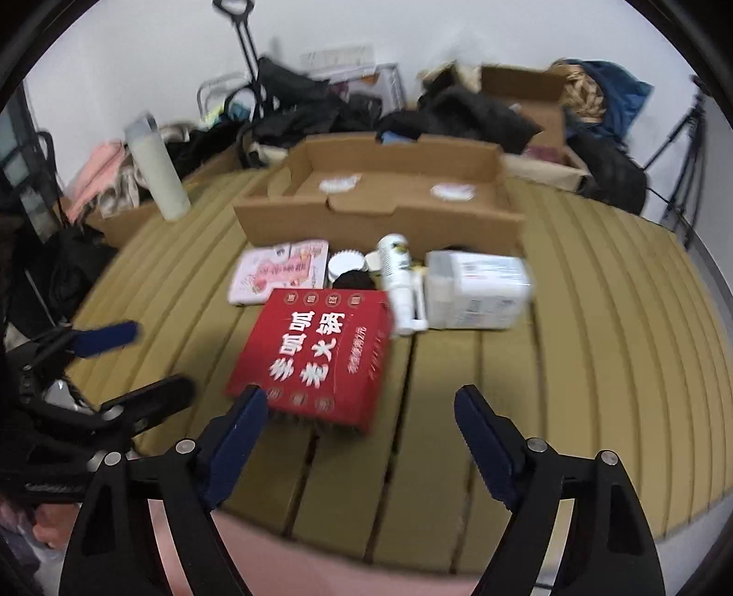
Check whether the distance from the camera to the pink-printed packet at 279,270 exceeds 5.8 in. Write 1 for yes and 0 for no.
1

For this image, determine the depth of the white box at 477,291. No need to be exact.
8 in or so.

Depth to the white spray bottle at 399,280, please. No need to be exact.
The camera is 9 in from the white spray bottle at 399,280.

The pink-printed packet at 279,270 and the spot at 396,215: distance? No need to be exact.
Close to 5 in.

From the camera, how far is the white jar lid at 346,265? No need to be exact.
I'd say 11 in.

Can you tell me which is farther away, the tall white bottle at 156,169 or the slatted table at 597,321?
The tall white bottle lies farther out.

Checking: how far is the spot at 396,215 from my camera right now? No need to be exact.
10 in, roughly.

